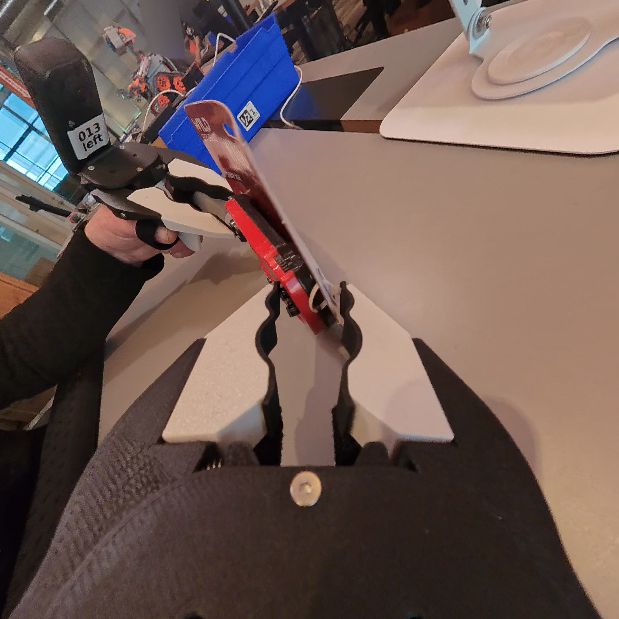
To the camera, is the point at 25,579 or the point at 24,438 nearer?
the point at 25,579

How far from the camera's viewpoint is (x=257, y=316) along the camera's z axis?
0.342 ft

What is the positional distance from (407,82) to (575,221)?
27.5cm

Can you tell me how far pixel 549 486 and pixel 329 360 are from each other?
0.127 m

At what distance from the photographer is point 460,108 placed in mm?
233

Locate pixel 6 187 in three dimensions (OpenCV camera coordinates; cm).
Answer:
(-447.5, -180.0, 384.1)

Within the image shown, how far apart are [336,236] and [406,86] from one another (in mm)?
216

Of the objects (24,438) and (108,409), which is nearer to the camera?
(108,409)

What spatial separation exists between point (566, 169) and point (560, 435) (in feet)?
0.523

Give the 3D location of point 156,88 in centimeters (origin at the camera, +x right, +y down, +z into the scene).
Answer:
(-46.0, -66.4, 78.0)

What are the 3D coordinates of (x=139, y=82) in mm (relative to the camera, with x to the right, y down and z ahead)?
(-491, -657, 750)

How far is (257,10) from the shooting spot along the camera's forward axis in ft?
8.888

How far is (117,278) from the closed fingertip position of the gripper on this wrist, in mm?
337

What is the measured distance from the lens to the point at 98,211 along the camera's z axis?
298 millimetres

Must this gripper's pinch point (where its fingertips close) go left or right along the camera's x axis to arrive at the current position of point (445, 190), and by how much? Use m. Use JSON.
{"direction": "right", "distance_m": 0.108}

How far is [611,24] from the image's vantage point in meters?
0.181

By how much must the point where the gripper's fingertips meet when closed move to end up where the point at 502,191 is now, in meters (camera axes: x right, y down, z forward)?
(0.133, -0.066, 0.026)

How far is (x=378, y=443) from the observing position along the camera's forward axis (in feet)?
0.198

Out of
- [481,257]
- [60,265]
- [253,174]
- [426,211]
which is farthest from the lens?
[60,265]

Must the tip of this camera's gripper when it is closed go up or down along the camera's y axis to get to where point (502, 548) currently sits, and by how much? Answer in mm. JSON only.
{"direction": "down", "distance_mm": 54}

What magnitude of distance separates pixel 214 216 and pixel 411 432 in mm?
240

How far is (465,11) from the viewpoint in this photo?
0.767 feet

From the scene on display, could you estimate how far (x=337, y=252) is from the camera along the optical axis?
0.797 feet

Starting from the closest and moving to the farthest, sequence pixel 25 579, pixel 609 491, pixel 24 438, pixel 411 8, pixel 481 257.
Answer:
pixel 609 491 → pixel 481 257 → pixel 25 579 → pixel 24 438 → pixel 411 8

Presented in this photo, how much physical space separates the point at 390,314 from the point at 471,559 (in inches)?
5.92

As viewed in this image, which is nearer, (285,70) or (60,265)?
(60,265)

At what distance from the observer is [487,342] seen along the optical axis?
143mm
